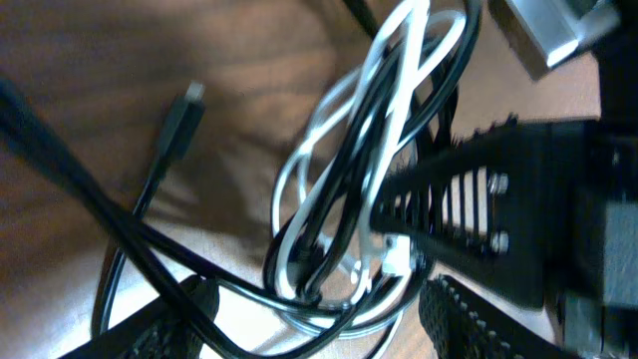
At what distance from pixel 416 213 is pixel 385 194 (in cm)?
1.5

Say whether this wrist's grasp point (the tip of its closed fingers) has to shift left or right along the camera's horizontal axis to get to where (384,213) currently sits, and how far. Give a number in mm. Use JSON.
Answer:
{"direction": "right", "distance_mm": 28}

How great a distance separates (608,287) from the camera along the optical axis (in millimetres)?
85

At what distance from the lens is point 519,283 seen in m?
0.109

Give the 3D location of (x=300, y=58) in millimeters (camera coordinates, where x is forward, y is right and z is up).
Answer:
(155, -10, 58)

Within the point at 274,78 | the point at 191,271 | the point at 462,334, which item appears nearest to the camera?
the point at 462,334

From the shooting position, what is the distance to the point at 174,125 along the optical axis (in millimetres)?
120

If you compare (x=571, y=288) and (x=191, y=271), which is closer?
(x=571, y=288)

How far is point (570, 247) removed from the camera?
0.331 feet

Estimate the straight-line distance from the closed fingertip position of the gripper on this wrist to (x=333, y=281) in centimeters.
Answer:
7.9

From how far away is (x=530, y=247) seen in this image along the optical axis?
105mm

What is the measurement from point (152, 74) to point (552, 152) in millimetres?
138

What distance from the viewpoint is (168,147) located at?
0.393 feet

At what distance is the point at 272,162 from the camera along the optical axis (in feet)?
0.483

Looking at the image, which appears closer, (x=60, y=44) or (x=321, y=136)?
(x=60, y=44)

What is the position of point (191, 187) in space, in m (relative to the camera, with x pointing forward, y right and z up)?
(0.126, -0.051, -0.003)

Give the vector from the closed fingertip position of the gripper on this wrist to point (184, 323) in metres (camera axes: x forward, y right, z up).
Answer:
(-0.014, -0.033, -0.002)

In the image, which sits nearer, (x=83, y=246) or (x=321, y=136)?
(x=83, y=246)

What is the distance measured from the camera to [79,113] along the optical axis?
0.342ft

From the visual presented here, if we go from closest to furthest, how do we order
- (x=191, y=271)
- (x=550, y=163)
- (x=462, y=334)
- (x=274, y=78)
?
(x=462, y=334)
(x=550, y=163)
(x=191, y=271)
(x=274, y=78)

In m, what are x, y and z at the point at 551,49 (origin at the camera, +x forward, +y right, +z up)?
(0.108, 0.078, 0.044)

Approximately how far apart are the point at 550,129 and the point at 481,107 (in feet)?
0.577

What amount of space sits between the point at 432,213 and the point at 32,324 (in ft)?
0.464

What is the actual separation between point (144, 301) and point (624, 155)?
15.7 cm

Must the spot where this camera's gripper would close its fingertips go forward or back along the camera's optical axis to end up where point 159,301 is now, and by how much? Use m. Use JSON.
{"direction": "back", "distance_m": 0.021}

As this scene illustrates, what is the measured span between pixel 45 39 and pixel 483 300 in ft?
0.474

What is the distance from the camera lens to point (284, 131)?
151mm
